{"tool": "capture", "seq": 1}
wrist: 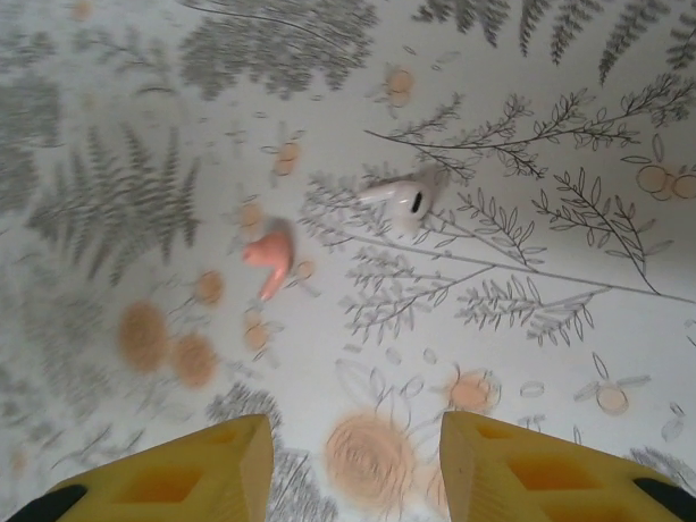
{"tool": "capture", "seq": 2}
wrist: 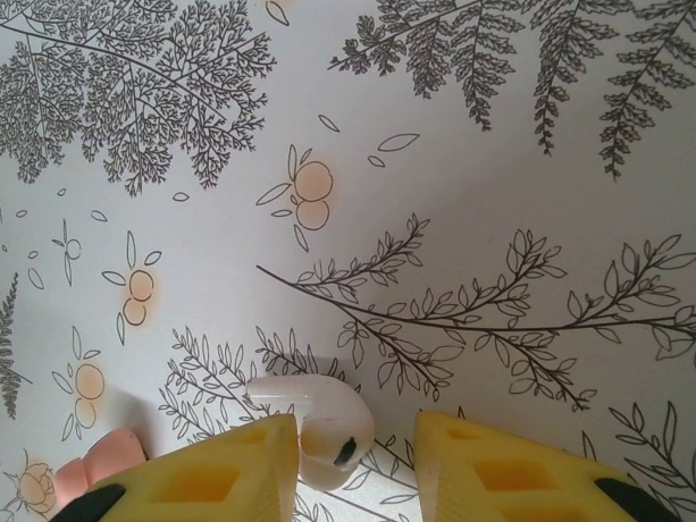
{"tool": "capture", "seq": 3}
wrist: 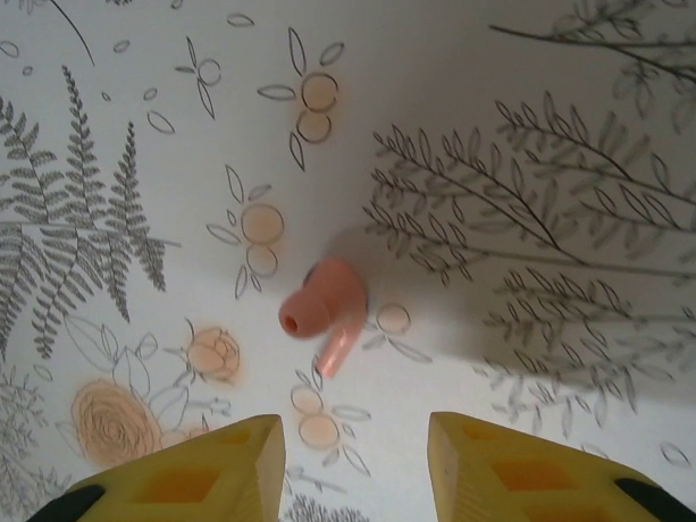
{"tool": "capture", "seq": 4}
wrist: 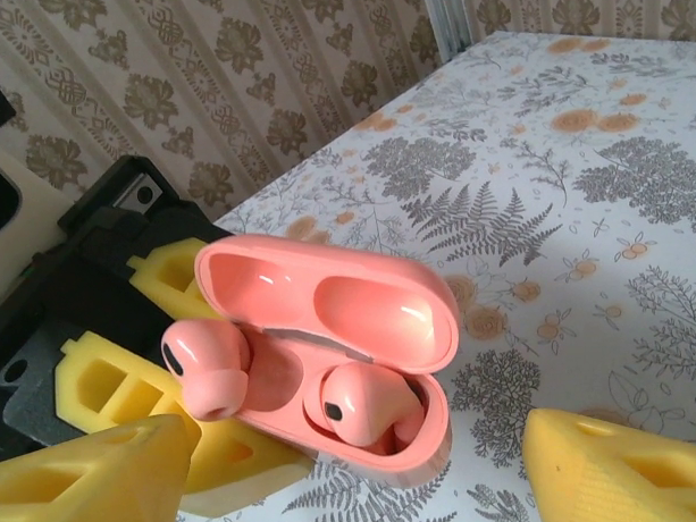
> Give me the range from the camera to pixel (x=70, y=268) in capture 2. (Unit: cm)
14.0
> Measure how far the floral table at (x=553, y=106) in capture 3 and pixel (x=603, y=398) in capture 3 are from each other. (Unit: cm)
6.6
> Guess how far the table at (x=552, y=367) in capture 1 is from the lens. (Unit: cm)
16.0
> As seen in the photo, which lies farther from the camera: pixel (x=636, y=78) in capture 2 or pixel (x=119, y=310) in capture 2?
pixel (x=119, y=310) in capture 2
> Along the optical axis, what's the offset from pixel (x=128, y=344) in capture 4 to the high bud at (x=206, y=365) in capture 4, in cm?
-5.0
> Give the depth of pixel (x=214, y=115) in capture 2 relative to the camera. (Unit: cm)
11.9
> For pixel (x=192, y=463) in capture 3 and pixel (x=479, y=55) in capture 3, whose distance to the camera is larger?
pixel (x=479, y=55) in capture 3
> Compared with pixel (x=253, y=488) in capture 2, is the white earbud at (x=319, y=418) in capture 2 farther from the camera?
Yep
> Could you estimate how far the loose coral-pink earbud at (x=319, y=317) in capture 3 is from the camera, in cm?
10.2
